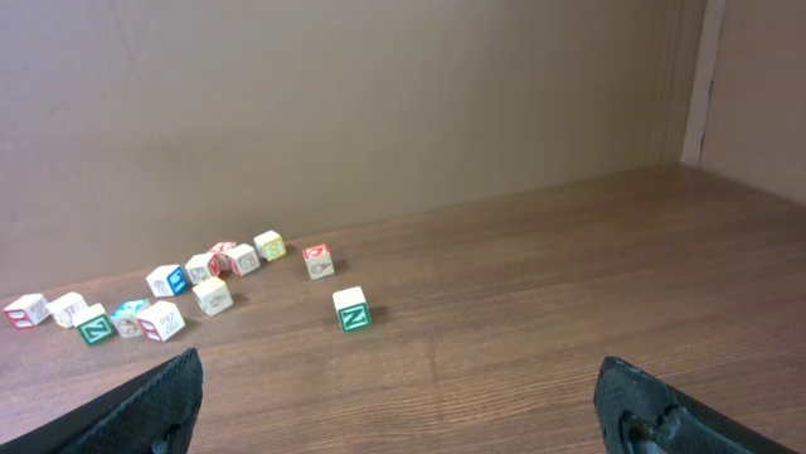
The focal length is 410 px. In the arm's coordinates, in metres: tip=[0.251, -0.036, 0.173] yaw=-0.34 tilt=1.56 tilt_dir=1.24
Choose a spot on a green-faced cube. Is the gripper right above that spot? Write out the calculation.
Green-faced cube: at (348, 298)
Where the gripper would land: below the picture
Error right in the picture ≈ -0.078 m
Error up in the picture ≈ 0.267 m
Picture right, in the arm's axes = (cos(yaw), sin(yaw)) = (cos(-0.34), sin(-0.34)) = (0.943, -0.333)
Picture up, in the arm's axes = (-sin(yaw), cos(yaw)) = (0.333, 0.943)
Move = error right * picture right + error up * picture up = -0.078 * (0.943, -0.333) + 0.267 * (0.333, 0.943) = (0.015, 0.278) m
New position = tip + move = (0.251, -0.036) + (0.015, 0.278) = (0.266, 0.242) m
Distance to move = sqrt(0.015^2 + 0.278^2) = 0.278 m
Lined up (within 0.02 m)? 0.278 >= 0.02, so no
